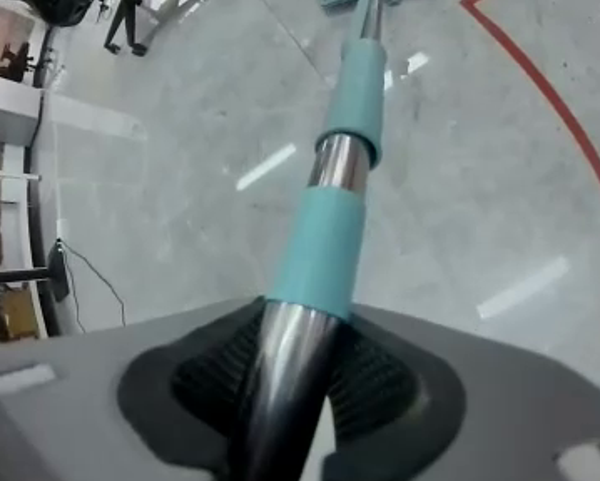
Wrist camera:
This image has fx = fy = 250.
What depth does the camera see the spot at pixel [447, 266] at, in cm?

45.8

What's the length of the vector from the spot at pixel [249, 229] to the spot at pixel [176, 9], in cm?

100.2

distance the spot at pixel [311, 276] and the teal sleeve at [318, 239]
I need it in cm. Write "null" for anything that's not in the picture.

1.4

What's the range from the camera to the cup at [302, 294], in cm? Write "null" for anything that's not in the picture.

null

